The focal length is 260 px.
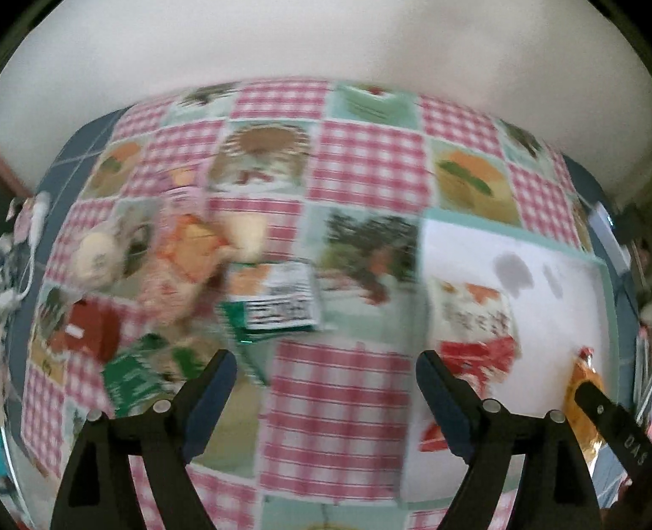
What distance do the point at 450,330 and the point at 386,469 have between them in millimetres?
114

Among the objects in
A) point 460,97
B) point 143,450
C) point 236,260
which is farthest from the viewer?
point 460,97

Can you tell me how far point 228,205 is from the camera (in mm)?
230

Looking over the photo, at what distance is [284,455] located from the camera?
5.78 inches

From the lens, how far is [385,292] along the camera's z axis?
0.647ft

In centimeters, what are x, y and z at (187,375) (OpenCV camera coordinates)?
(-8.7, 6.8, 13.6)

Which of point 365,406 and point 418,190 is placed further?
point 418,190

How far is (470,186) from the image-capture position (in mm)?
243

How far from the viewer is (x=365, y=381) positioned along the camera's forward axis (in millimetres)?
170

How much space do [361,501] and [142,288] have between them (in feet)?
0.759

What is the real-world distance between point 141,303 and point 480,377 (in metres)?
0.244

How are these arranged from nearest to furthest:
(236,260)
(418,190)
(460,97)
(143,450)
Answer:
(143,450)
(236,260)
(418,190)
(460,97)

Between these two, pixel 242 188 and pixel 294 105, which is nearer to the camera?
pixel 242 188

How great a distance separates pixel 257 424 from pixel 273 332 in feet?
0.235

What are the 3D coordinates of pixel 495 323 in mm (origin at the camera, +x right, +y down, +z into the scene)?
(128, 42, 163)

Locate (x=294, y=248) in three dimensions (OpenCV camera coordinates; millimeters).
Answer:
(-25, -14, 212)

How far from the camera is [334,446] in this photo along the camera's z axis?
0.493 ft

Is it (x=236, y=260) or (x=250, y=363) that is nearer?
(x=250, y=363)

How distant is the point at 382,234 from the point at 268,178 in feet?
0.399

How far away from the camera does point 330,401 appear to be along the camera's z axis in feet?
0.538

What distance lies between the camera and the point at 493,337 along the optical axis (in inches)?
6.27

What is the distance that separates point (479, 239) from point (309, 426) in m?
0.211

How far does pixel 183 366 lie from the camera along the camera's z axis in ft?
0.450
